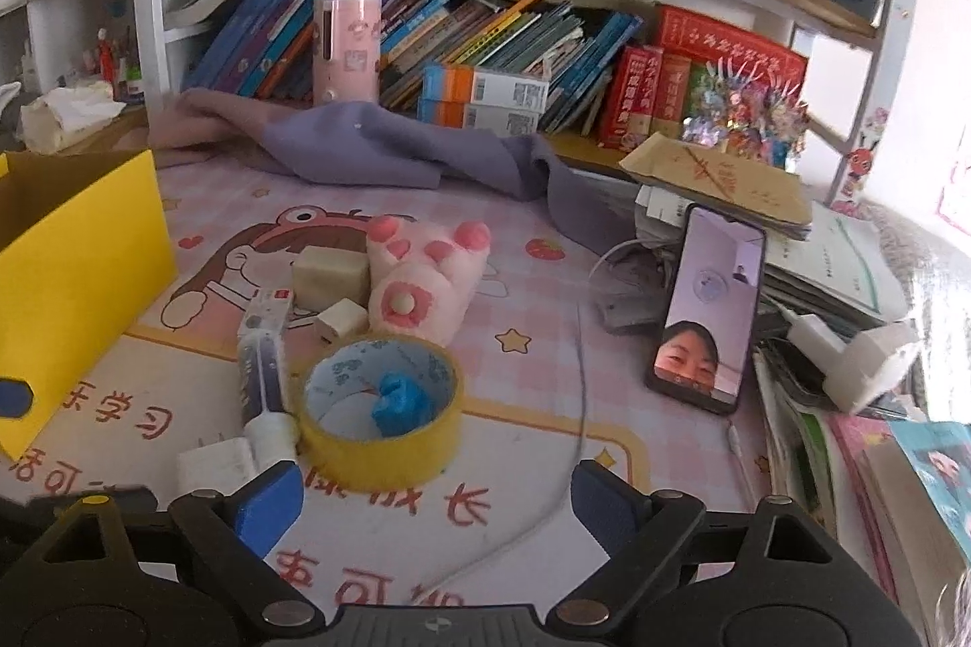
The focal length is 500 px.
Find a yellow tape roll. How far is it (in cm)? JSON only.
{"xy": [382, 413], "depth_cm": 25.6}
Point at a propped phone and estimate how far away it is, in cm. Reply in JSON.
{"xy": [710, 312], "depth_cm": 32.7}
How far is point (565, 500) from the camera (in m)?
0.261
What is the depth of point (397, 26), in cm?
53.3
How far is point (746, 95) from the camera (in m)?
0.438
